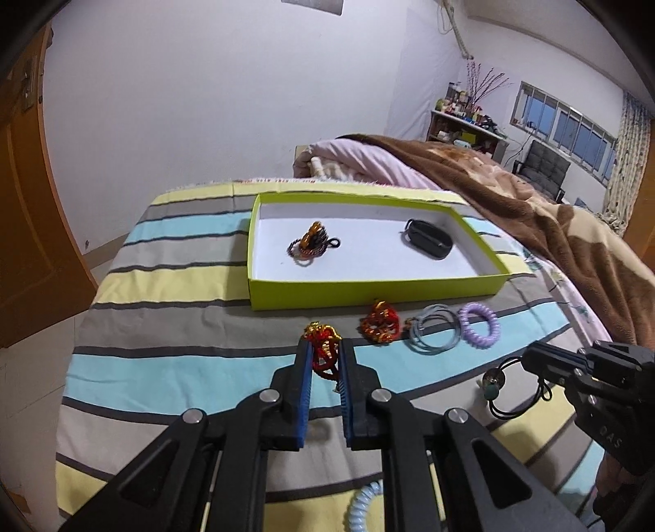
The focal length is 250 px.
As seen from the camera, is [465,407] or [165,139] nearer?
[465,407]

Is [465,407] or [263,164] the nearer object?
[465,407]

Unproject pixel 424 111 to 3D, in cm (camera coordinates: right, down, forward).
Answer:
(90.9, -151.6, 173.9)

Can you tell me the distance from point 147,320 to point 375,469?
20.3 centimetres

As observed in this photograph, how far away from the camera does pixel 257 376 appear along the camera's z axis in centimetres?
15.8

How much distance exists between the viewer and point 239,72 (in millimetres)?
803

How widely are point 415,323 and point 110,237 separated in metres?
1.314

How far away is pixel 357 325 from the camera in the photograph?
0.657 ft

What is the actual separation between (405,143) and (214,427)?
820 millimetres

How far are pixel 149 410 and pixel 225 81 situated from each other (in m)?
1.239

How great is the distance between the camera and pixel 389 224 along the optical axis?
0.321 m

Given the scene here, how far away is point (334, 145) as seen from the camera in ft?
2.071

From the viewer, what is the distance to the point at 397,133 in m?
1.719

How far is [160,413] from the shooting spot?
0.123m

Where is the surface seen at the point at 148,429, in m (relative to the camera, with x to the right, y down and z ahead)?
(-0.113, 0.096, 0.112)

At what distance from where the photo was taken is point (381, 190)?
402 mm

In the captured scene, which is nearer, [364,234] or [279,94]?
[364,234]
